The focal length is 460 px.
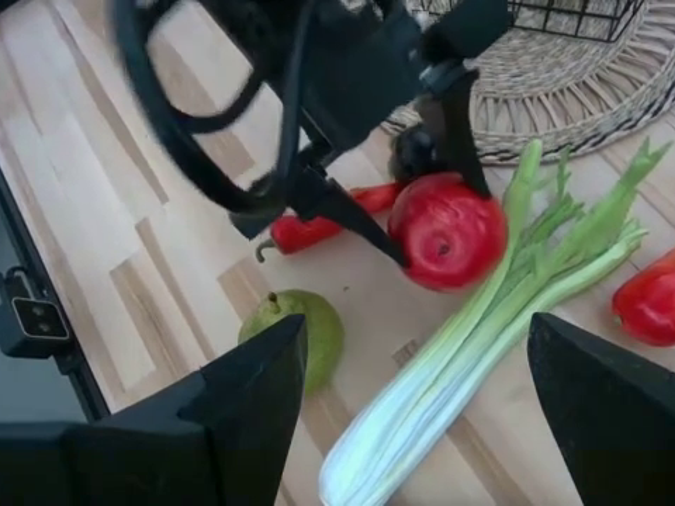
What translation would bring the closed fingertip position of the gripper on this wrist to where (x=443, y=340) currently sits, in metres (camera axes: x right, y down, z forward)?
(0.057, 0.045, 0.220)

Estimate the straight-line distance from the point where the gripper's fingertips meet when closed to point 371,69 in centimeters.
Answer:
14.4

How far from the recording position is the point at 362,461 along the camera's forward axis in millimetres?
314

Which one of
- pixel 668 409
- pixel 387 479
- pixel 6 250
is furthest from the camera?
pixel 6 250

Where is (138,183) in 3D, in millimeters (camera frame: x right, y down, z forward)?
(-202, -71, 486)

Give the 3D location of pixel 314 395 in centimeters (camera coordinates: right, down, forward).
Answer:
(-1.8, 11.7, 37.9)

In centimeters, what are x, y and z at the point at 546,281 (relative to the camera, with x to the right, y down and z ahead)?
(15.6, 2.1, 33.1)

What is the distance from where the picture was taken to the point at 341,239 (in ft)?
1.348

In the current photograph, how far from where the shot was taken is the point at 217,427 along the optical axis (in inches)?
2.49

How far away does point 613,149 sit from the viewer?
37.0cm

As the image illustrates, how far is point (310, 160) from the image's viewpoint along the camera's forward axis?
0.258m

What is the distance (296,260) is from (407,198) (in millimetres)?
151

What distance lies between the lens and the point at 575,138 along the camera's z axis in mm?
377

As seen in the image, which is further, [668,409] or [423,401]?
[423,401]

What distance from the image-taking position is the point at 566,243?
1.041 ft

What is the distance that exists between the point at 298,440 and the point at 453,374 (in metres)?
0.139

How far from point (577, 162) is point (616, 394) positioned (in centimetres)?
36.0

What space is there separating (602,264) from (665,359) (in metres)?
0.083

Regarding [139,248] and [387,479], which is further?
[139,248]

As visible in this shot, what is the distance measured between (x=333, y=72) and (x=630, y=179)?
0.703 feet

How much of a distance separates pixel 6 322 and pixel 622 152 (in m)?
0.539

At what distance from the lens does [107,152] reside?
1.664 ft

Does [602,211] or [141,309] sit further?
[141,309]

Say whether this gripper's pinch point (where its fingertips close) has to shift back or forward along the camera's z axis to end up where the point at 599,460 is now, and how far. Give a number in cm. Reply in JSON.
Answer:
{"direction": "back", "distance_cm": 3.4}

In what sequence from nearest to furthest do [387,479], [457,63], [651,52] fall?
1. [457,63]
2. [387,479]
3. [651,52]

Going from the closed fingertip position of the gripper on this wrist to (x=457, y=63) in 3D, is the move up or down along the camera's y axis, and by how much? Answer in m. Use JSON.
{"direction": "up", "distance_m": 0.118}

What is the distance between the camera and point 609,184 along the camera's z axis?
0.363 metres
